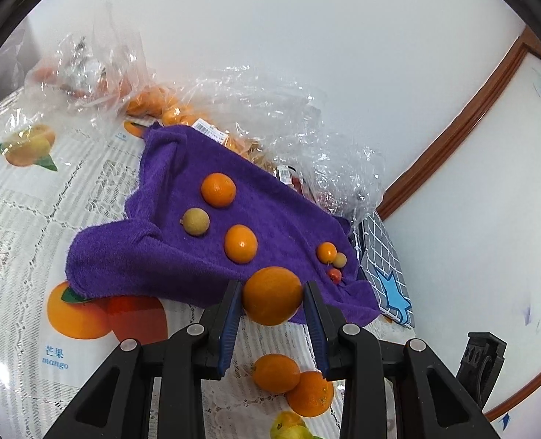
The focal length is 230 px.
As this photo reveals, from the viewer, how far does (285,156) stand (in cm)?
41.0

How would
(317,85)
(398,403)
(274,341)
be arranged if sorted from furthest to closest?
(317,85)
(274,341)
(398,403)

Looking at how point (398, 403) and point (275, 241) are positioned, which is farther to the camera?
point (275, 241)

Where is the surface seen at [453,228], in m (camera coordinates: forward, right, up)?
(0.553, 0.587, -0.020)

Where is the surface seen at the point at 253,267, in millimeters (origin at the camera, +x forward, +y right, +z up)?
(227, -18, -49)

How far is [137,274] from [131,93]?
24.7cm

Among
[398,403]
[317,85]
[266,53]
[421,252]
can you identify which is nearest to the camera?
[398,403]

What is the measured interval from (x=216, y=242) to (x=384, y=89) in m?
0.557

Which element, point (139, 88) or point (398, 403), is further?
point (139, 88)

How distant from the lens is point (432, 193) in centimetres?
63.9

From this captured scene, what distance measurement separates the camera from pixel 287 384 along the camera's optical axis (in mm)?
131

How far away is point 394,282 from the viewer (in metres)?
0.485

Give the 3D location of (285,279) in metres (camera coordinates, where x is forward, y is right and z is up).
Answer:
(0.113, 0.008, -0.031)

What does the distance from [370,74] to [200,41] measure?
385mm

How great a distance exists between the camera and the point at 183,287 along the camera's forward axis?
14.3cm

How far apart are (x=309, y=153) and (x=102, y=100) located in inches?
15.03

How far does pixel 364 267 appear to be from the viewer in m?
0.419

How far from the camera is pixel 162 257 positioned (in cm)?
12.6

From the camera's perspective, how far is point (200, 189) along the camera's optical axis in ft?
0.797

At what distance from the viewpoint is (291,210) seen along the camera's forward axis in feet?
1.249

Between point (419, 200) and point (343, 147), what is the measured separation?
0.466 metres

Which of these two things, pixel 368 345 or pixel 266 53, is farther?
pixel 266 53

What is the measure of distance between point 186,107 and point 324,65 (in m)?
0.301
